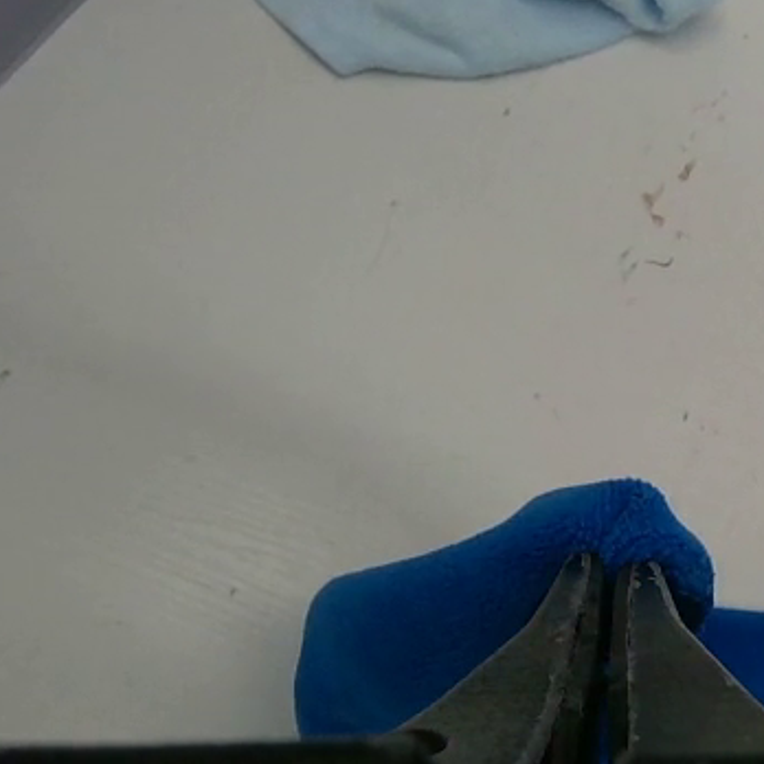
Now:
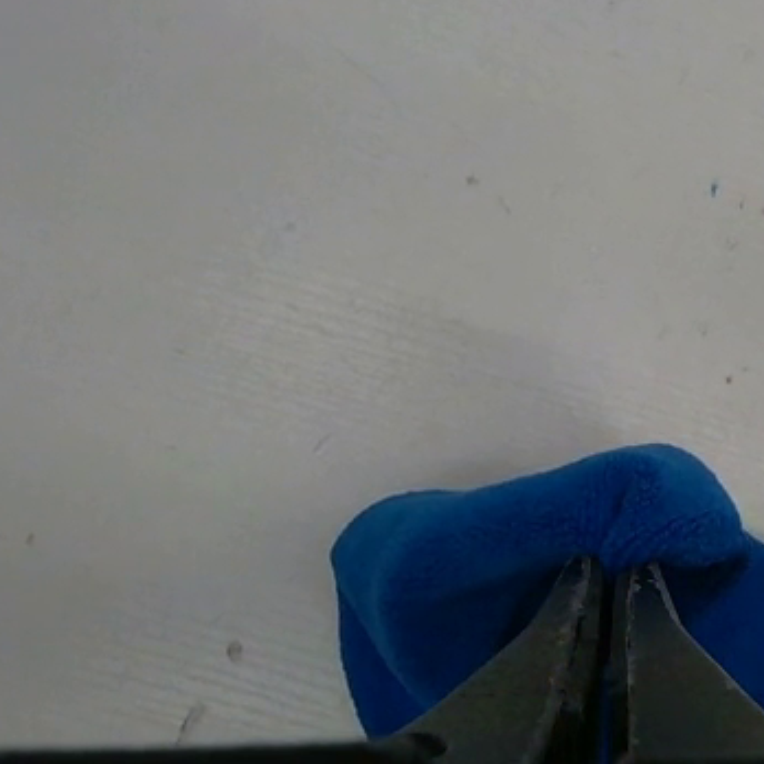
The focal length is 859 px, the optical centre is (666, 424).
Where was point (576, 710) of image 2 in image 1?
on the gripper
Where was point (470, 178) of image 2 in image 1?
[536, 395]
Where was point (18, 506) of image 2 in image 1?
[228, 570]
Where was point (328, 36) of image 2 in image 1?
[458, 303]
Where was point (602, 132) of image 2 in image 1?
[619, 376]
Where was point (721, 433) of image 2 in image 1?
hidden
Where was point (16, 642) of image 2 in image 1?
[212, 661]
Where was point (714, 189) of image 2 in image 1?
[686, 417]
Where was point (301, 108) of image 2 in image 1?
[437, 343]
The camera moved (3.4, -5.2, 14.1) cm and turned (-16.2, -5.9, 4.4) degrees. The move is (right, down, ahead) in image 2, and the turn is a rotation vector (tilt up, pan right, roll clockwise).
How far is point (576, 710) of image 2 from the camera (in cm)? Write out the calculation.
In image 1: it moves with the camera, so can't triangulate
Estimated depth ≈ 8.5 cm
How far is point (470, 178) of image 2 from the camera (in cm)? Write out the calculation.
In image 1: (536, 395)
Lens distortion: small
With the camera's turn undone = (536, 395) rotated by (16.2, 5.9, -4.4) degrees = (610, 152)
Disparity in x = 610 − 470 = 140 px
Pixels from centre = 610 − 666 = -56 px
Depth = (focal length × move right − pixels from centre × move ahead) ÷ disparity = (859 × 3.4 − (-56) × 14.1) ÷ 140 = (2920.6 − (-789.6)) ÷ 140 = 3710.2 ÷ 140 = 26.5 cm
